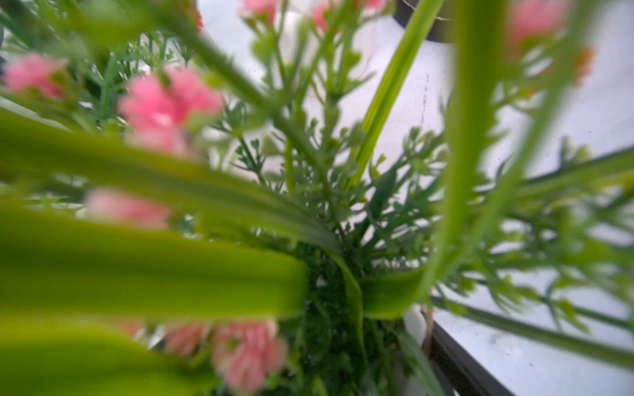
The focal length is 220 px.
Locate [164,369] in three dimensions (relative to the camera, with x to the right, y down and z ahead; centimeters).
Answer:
(-3.0, 3.3, 4.6)

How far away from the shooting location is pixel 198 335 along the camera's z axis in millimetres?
56

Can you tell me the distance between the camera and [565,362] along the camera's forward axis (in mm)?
120

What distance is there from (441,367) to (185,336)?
79 millimetres

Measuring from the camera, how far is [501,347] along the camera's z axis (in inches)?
5.02

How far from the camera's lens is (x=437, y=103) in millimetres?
168

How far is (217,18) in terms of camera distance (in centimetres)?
23.5

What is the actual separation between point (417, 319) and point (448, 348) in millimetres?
17

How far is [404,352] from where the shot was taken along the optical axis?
0.252ft

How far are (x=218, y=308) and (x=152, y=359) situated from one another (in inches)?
0.68

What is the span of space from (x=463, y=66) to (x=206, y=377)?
0.081 m

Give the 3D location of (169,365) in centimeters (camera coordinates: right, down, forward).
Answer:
(-3.0, 3.3, 4.7)

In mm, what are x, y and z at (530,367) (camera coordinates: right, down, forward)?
(124, 88, 123)

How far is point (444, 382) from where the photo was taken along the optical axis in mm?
71

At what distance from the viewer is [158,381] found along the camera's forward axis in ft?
0.146

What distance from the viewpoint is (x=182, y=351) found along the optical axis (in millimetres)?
53
